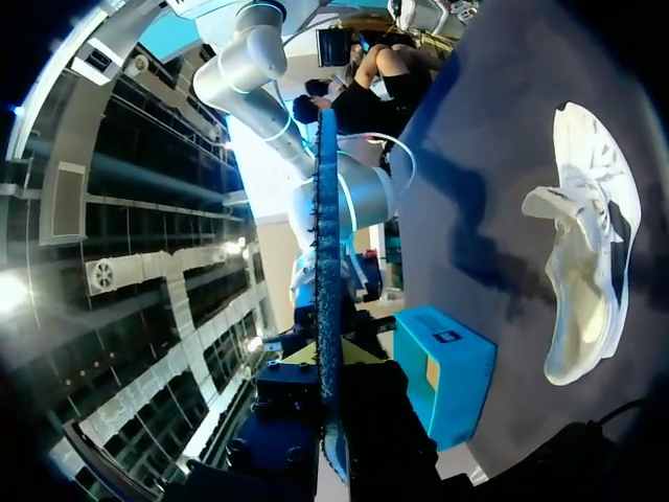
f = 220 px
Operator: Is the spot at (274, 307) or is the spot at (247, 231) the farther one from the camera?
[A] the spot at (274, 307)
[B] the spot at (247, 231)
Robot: B
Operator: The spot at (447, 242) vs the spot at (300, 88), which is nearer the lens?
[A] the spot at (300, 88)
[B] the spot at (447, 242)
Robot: B
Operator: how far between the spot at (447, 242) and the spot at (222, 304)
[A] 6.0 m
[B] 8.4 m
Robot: A
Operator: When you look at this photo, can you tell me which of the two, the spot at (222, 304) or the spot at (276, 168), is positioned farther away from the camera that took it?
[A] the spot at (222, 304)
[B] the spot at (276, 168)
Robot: A
